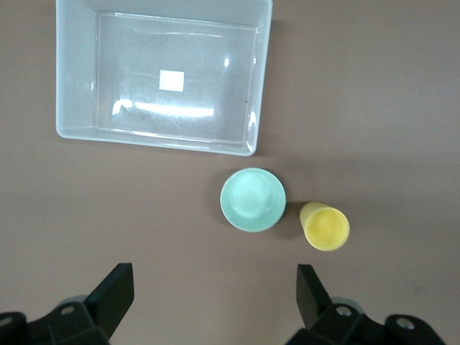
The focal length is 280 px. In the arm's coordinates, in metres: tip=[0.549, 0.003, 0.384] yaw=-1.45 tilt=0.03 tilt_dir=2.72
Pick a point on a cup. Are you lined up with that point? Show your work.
Cup: pixel (325, 224)
Spot straight below the gripper: (230, 184)
Offset right in the image ~ 0.176 m
Offset up in the image ~ -0.074 m
Image right, in the arm's axes = (cos(yaw), sin(yaw)) = (cos(-1.45), sin(-1.45)) = (0.121, -0.993)
Image up, in the arm's axes = (-sin(yaw), cos(yaw)) = (0.993, 0.121)
Move = offset right * image right + offset up * image up = 0.176 * (0.121, -0.993) + (-0.074) * (0.993, 0.121) = (-0.052, -0.184) m
New position = tip + move = (0.549, 0.003) + (-0.052, -0.184) = (0.497, -0.181) m
Length of the move = sqrt((-0.052)**2 + (-0.184)**2) = 0.191 m
Lined up (within 0.02 m)? 0.191 >= 0.02, so no
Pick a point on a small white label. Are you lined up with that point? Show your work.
Small white label: pixel (171, 79)
Spot straight below the gripper: (230, 184)
Offset right in the image ~ -0.107 m
Offset up in the image ~ 0.202 m
Image right, in the arm's axes = (cos(yaw), sin(yaw)) = (cos(-1.45), sin(-1.45)) = (0.121, -0.993)
Image up, in the arm's axes = (-sin(yaw), cos(yaw)) = (0.993, 0.121)
Move = offset right * image right + offset up * image up = -0.107 * (0.121, -0.993) + 0.202 * (0.993, 0.121) = (0.188, 0.131) m
New position = tip + move = (0.549, 0.003) + (0.188, 0.131) = (0.737, 0.134) m
Length of the move = sqrt(0.188**2 + 0.131**2) = 0.229 m
Lined up (within 0.02 m)? 0.229 >= 0.02, so no
